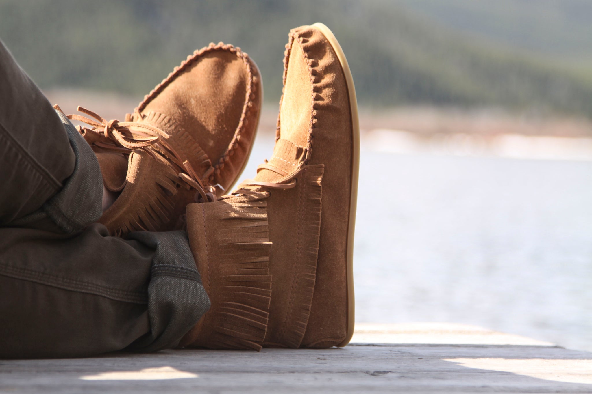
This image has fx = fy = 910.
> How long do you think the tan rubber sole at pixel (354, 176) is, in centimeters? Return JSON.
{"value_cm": 26.0}
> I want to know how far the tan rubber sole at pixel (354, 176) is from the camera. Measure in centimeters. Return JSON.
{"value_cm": 74.6}
